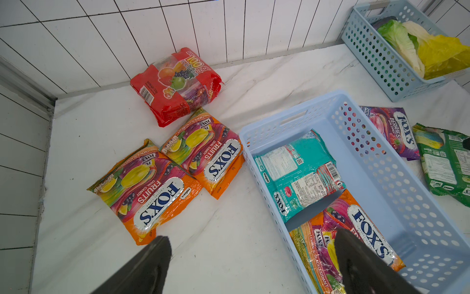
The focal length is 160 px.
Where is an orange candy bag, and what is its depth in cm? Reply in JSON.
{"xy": [146, 189], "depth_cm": 29.6}
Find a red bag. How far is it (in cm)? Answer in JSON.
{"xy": [178, 84], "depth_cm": 35.6}
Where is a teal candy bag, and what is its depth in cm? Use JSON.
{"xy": [297, 168], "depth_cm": 32.2}
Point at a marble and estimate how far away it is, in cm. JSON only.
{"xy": [230, 256], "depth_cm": 29.3}
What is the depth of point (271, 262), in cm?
29.4
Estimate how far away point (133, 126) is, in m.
0.375
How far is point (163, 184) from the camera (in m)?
0.302
